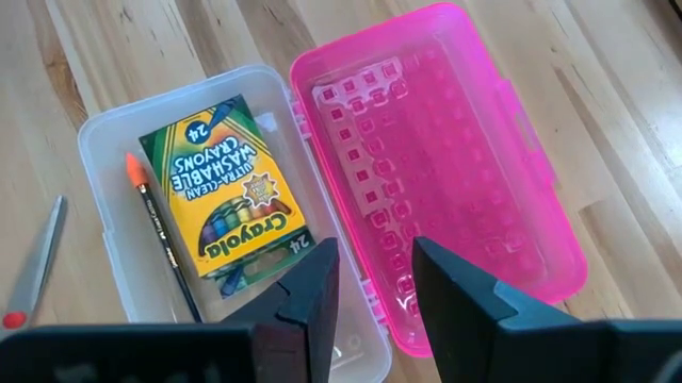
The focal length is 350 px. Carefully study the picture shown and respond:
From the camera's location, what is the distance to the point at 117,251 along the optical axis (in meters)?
0.202

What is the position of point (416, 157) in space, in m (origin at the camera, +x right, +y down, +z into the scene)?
(0.051, -0.026, 0.260)

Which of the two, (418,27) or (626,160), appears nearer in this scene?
(418,27)

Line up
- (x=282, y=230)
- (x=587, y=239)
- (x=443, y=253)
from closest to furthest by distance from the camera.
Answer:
(x=443, y=253), (x=282, y=230), (x=587, y=239)

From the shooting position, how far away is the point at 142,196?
23.5cm

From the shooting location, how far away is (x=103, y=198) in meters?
0.209

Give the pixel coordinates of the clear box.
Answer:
(117, 160)

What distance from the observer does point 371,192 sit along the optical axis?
0.254m

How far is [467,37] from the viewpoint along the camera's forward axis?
9.74 inches

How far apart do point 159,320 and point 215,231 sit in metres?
0.076

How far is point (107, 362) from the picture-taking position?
3.6 centimetres

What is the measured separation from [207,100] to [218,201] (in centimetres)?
6.9

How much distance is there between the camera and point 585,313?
10.32 inches

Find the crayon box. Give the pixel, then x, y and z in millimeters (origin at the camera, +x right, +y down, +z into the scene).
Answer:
[227, 194], at (-74, 1, 215)

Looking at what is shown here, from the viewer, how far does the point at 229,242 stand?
211 millimetres

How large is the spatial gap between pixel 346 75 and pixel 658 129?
0.877 feet

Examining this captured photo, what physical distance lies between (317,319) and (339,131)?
0.204 meters

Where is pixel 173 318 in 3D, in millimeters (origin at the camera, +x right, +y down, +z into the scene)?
(-115, 83, 228)
